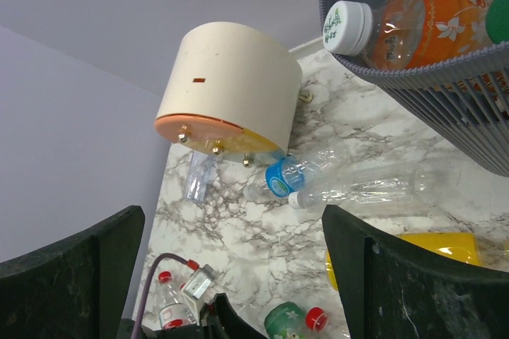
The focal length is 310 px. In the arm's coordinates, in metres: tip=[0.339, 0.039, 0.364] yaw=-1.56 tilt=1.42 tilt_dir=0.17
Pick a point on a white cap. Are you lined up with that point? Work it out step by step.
White cap: at (348, 21)
Where the gripper would land, going straight down: (450, 276)
Offset right in the image ≈ 0.063 m, after correcting for the viewing angle (in raw pixels, the point is left of the landing spot)
Offset up in the image ≈ 0.105 m
Image right, in the arm's axes = (cos(yaw), sin(yaw)) = (cos(-1.56), sin(-1.56)) = (0.011, -1.000)
Image up, in the arm's axes = (-sin(yaw), cos(yaw)) = (1.000, 0.011)
Move = offset right × image right + offset up × image up = 0.063 × (0.011, -1.000) + 0.105 × (1.000, 0.011) = (0.106, -0.062) m
New position = tip + move = (0.339, 0.039) + (0.106, -0.062) = (0.445, -0.023) m
Length of the move = √(0.106² + (-0.062)²) = 0.123 m
Lined up (within 0.02 m)? 0.123 ≥ 0.02, so no
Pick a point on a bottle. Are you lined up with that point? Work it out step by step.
Bottle: at (402, 34)
Where the gripper would land, going straight down: (450, 276)
Offset right in the image ≈ 0.082 m, after correcting for the viewing angle (in raw pixels, the point is left of the landing spot)
Offset up in the image ≈ 0.103 m
Image right, in the arm's axes = (cos(yaw), sin(yaw)) = (cos(-1.56), sin(-1.56)) = (0.011, -1.000)
Image up, in the arm's axes = (-sin(yaw), cos(yaw)) = (1.000, 0.011)
Move = offset right × image right + offset up × image up = 0.082 × (0.011, -1.000) + 0.103 × (1.000, 0.011) = (0.104, -0.081) m
New position = tip + move = (0.339, 0.039) + (0.104, -0.081) = (0.443, -0.042) m
Length of the move = √(0.104² + (-0.081)²) = 0.132 m
Lined up (within 0.02 m)? 0.132 ≥ 0.02, so no
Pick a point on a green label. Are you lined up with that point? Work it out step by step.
Green label: at (283, 321)
Where the gripper would land, going straight down: (450, 276)
Offset right in the image ≈ -0.219 m
Offset up in the image ≈ -0.045 m
Image right, in the arm's axes = (cos(yaw), sin(yaw)) = (cos(-1.56), sin(-1.56)) = (0.011, -1.000)
Image up, in the arm's axes = (-sin(yaw), cos(yaw)) = (1.000, 0.011)
Move = offset right × image right + offset up × image up = -0.219 × (0.011, -1.000) + (-0.045) × (1.000, 0.011) = (-0.047, 0.219) m
New position = tip + move = (0.339, 0.039) + (-0.047, 0.219) = (0.292, 0.258) m
Length of the move = √((-0.047)² + 0.219²) = 0.224 m
Lined up (within 0.02 m)? 0.224 ≥ 0.02, so no
